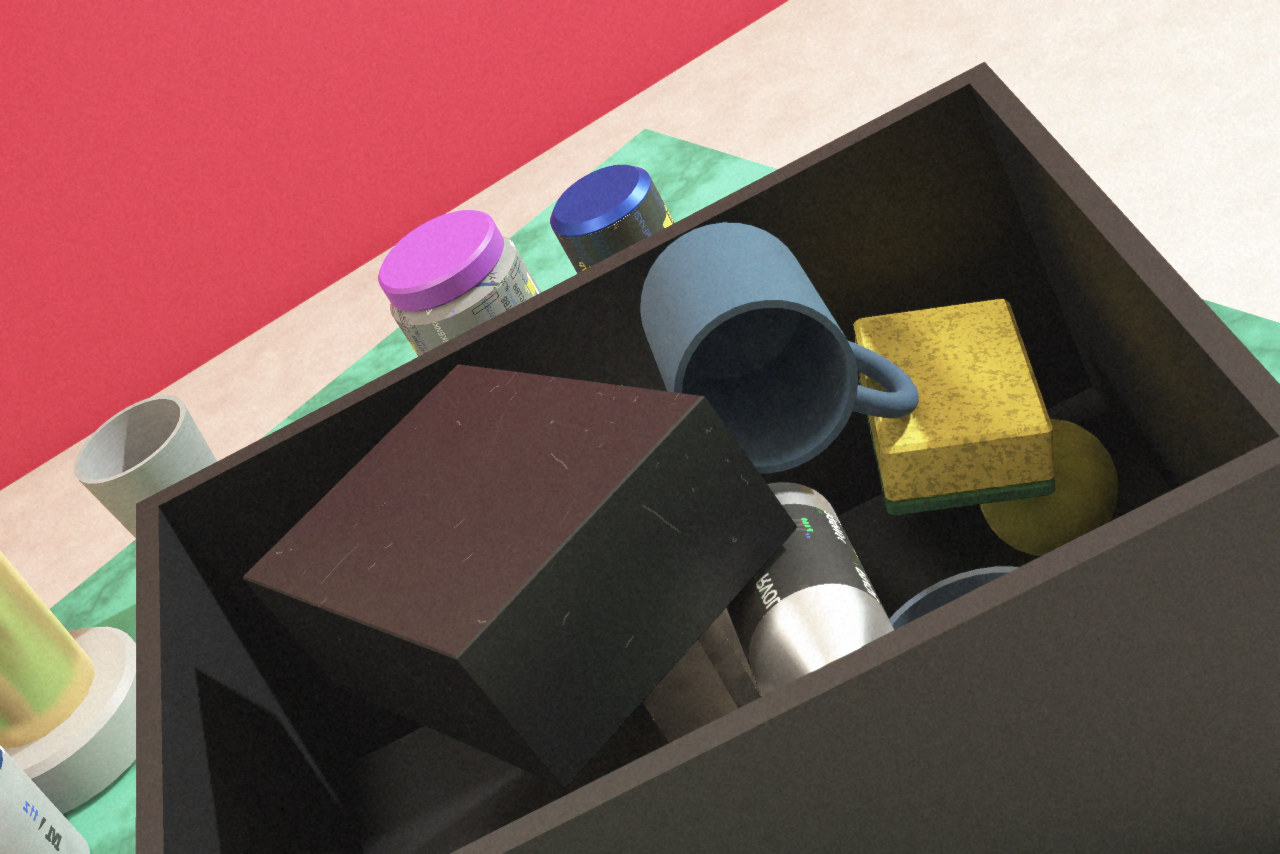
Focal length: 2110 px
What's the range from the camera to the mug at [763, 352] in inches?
33.9
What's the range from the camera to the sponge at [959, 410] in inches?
32.2
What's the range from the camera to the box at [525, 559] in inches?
27.5
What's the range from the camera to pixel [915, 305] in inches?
35.7
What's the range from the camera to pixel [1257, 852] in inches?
27.6
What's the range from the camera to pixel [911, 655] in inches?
24.7
